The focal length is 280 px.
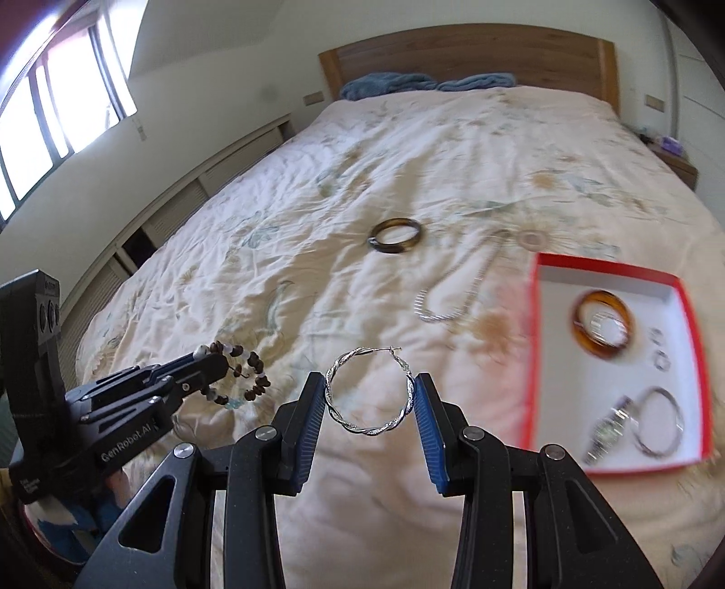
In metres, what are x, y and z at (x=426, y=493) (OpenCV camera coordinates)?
(0.043, 0.139, 0.176)

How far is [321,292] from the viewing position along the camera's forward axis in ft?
1.153

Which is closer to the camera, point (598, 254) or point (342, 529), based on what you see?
point (342, 529)

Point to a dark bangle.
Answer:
(395, 236)

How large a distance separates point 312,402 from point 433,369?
16.8 cm

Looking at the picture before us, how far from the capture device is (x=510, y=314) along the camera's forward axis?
25.3 centimetres

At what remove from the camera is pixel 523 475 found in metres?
0.062

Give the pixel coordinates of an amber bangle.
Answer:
(602, 326)

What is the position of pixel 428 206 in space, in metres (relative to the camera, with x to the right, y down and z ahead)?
(0.093, -0.161, 0.413)

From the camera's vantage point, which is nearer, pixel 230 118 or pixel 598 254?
pixel 598 254

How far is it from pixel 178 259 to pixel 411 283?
1.907ft

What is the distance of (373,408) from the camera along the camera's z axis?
0.229 m

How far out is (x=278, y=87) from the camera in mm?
1549

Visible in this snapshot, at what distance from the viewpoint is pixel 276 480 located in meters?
0.064

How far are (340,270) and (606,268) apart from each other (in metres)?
0.327

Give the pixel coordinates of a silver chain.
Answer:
(453, 295)

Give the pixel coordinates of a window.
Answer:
[54, 113]

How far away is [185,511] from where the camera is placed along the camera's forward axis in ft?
0.140

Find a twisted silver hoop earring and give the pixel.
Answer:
(369,392)

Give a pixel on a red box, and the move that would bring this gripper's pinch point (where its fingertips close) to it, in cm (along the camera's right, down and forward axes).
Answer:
(607, 267), offset (24.8, -8.0, 8.2)

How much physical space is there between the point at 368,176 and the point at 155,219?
4.203 ft

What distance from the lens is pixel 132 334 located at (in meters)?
0.424
